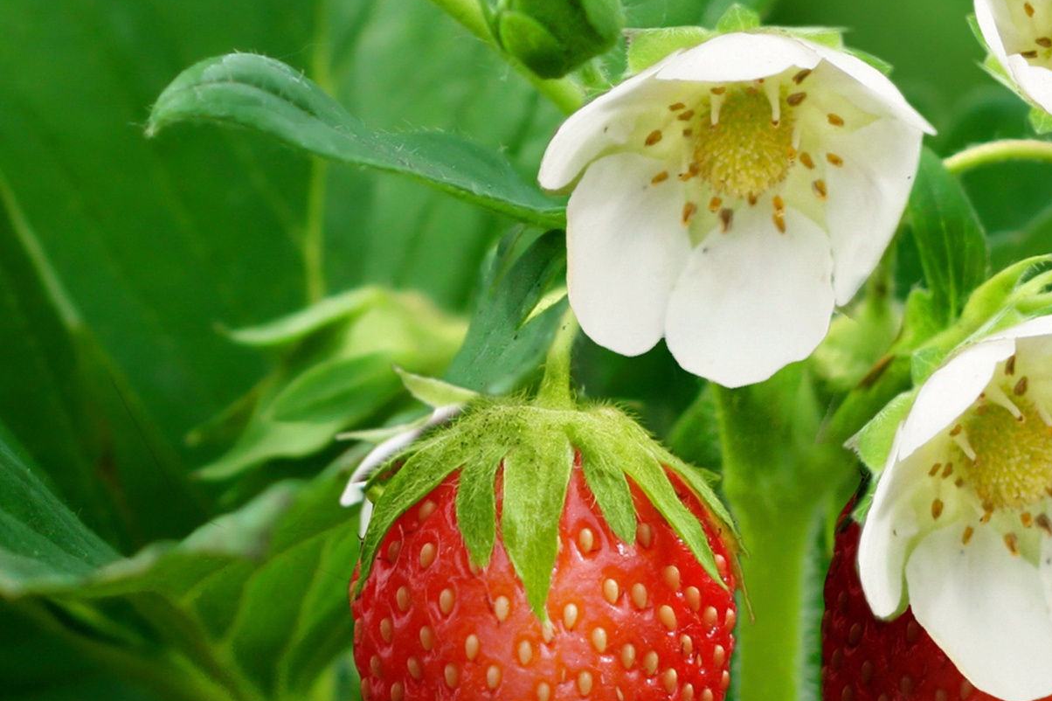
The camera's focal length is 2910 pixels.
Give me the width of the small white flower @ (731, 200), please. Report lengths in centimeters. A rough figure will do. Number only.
3
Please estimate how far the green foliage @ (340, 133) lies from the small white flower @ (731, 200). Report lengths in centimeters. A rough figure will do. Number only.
3
